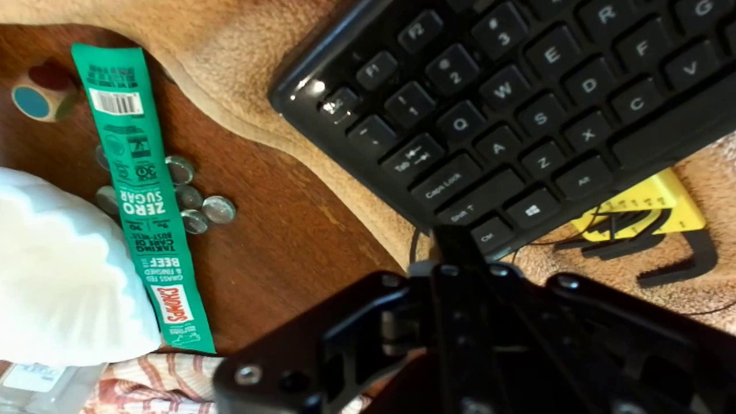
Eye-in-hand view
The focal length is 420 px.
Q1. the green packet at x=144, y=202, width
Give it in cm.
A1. 3.2 cm wide.

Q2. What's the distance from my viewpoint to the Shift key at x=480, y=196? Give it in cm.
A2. Roughly 18.2 cm.

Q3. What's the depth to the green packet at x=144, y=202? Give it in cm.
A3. About 23.2 cm from the camera.

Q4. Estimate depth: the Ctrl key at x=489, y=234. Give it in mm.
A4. It's about 197 mm away.

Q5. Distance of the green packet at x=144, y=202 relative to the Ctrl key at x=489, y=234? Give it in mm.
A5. Roughly 184 mm in a straight line.

